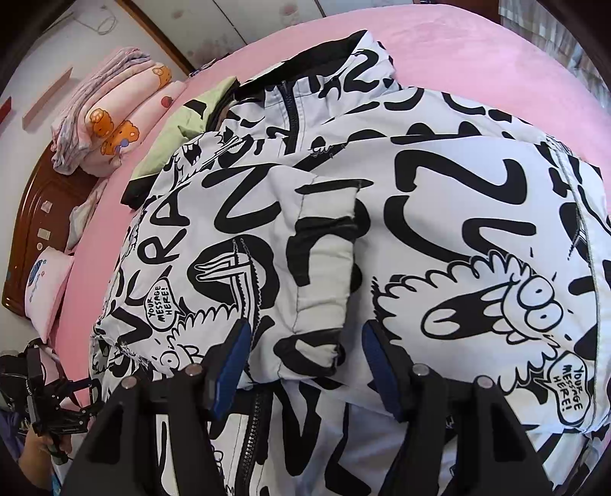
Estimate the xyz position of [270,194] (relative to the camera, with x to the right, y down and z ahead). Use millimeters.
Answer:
(-29, -56, 180)

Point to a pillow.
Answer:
(46, 282)

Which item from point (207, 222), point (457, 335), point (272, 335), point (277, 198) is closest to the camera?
point (457, 335)

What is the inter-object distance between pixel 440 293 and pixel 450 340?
1.13 inches

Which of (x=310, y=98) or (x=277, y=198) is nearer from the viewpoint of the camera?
(x=277, y=198)

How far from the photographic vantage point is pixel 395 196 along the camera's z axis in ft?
0.489

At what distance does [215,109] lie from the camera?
0.331m

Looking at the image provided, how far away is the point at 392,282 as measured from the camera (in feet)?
0.428

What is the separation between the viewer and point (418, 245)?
0.438 ft

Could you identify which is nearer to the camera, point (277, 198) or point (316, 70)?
point (277, 198)

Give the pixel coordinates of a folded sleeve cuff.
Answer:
[325, 275]

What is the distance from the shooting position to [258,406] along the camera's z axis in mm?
145

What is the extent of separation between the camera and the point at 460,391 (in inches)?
2.37

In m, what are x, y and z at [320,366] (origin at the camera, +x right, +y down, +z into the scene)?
(0.007, 0.050, 0.106)

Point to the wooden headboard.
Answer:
[34,214]

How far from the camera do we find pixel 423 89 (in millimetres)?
183

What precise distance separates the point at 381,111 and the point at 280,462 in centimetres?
30.9

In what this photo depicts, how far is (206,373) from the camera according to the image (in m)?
0.070

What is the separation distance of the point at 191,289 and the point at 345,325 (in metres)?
0.136

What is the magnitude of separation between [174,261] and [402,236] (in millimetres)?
212
